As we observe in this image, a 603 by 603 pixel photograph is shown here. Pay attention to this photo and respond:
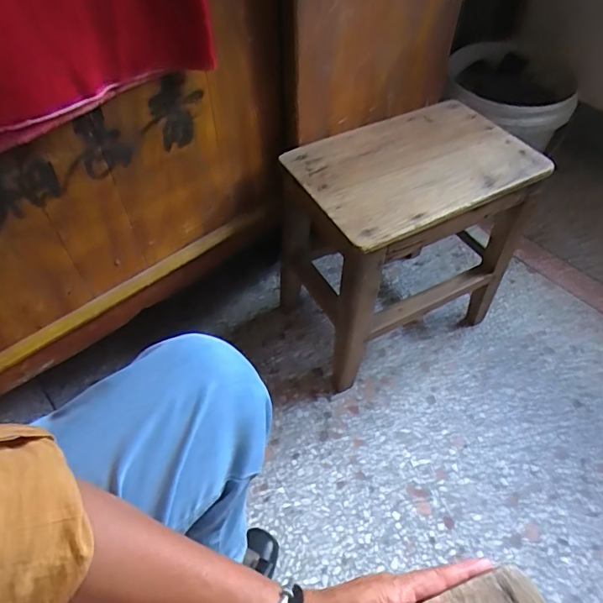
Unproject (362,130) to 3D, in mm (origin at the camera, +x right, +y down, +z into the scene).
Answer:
(91, -256, 718)

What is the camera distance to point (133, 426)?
350 mm

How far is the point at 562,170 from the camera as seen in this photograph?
3.933 ft

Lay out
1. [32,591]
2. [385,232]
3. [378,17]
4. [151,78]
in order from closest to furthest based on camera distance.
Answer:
[32,591], [151,78], [385,232], [378,17]

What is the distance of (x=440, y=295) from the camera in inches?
29.92

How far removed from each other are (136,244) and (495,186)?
473mm

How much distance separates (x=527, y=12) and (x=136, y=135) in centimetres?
103.5

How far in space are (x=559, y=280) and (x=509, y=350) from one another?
23.2 centimetres

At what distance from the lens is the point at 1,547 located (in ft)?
0.863

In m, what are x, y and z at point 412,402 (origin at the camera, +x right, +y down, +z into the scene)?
(0.187, 0.170, 0.804)

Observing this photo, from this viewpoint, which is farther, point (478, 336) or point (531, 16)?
point (531, 16)

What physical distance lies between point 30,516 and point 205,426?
122 millimetres

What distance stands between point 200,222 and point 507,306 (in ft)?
2.020

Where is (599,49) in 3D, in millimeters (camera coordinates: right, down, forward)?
(678, -573, 1092)

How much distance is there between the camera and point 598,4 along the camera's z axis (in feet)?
3.483

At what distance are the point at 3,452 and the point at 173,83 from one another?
40.9 cm

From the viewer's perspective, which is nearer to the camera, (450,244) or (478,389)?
(478,389)

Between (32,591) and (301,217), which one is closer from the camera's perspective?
(32,591)

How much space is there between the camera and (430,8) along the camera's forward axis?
2.341 ft

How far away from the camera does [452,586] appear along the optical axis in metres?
0.337

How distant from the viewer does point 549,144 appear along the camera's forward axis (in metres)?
1.020

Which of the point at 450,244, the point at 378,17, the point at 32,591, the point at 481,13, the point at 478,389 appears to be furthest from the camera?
the point at 481,13

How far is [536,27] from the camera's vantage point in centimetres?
111.0
